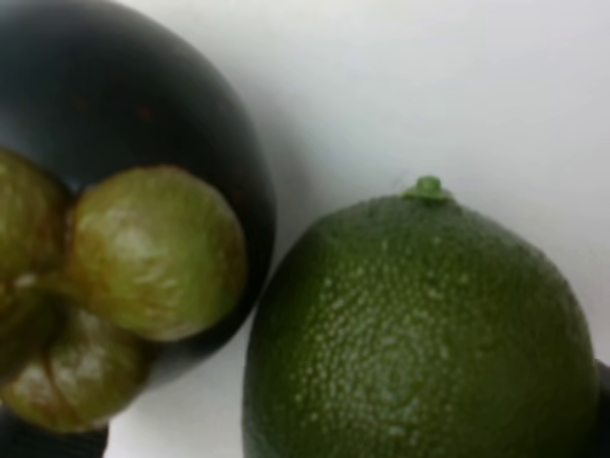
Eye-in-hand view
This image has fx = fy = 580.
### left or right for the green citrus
right

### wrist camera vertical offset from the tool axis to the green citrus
3.3 centimetres up

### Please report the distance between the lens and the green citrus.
7.7 centimetres

